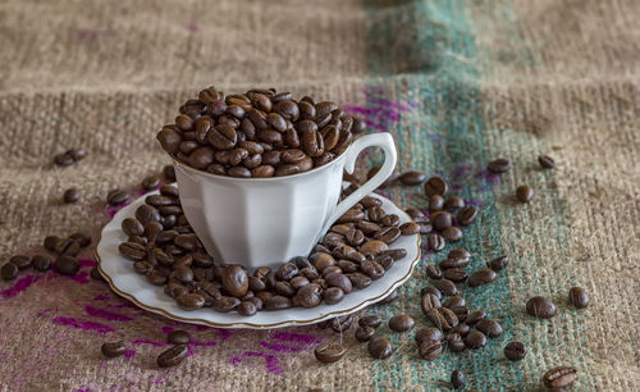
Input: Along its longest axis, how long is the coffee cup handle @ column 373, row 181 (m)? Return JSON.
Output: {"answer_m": 0.054}
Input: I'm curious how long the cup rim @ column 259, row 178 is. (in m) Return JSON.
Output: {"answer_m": 0.072}
